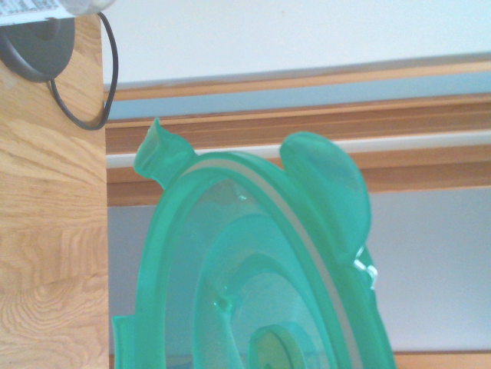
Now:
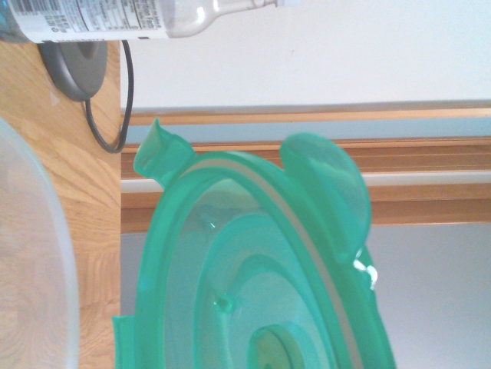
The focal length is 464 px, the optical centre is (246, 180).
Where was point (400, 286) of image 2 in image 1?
[438, 255]
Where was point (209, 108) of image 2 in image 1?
[216, 79]
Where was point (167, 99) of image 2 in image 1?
[172, 71]
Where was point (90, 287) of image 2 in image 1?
[65, 261]
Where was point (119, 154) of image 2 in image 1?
[102, 131]
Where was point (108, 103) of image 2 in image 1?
[85, 80]
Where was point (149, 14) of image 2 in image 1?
out of view
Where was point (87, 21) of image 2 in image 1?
out of view
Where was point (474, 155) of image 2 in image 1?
out of view
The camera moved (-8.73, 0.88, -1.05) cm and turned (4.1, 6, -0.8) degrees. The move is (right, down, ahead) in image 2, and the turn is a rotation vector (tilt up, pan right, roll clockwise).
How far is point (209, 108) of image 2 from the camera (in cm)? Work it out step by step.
In image 1: (216, 79)
Lens distortion: small
With the camera's turn undone = (216, 79) rotated by (-4.1, -6, 0.8) degrees = (169, 112)
Parallax in x = 169 - 209 = -40 px
Pixels from centre = 169 - 246 = -77 px
Depth = (focal length × move right - pixels from centre × move ahead) / parallax = (464 × (-8.73) - (-77) × (-1.05)) / (-40) = (-4050.72 - 80.85) / (-40) = -4131.57 / (-40) = 103.3 cm
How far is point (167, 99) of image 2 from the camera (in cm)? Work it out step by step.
In image 1: (172, 71)
Lens distortion: small
With the camera's turn undone = (172, 71) rotated by (-4.1, -6, 0.8) degrees = (124, 102)
Parallax in x = 124 - 167 = -43 px
Pixels from centre = 124 - 246 = -122 px
Depth = (focal length × move right - pixels from centre × move ahead) / parallax = (464 × (-8.73) - (-122) × (-1.05)) / (-43) = (-4050.72 - 128.1) / (-43) = -4178.82 / (-43) = 97.2 cm
